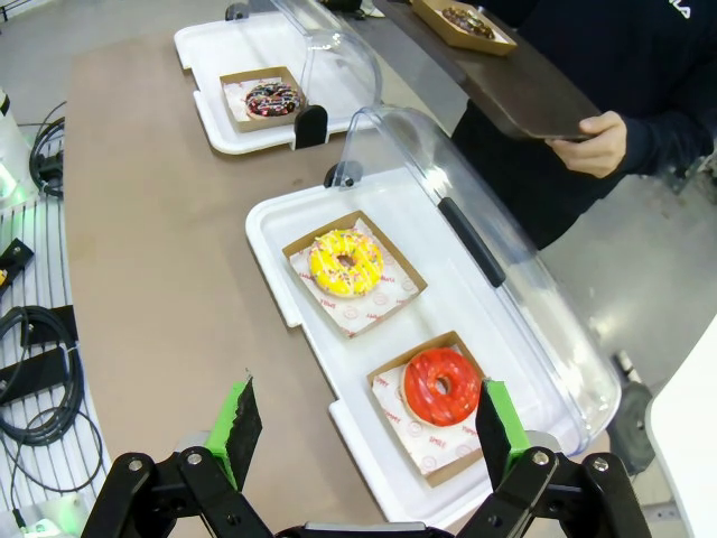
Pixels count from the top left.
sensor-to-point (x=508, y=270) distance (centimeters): 36
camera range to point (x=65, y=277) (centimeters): 58
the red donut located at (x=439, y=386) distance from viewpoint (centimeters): 45
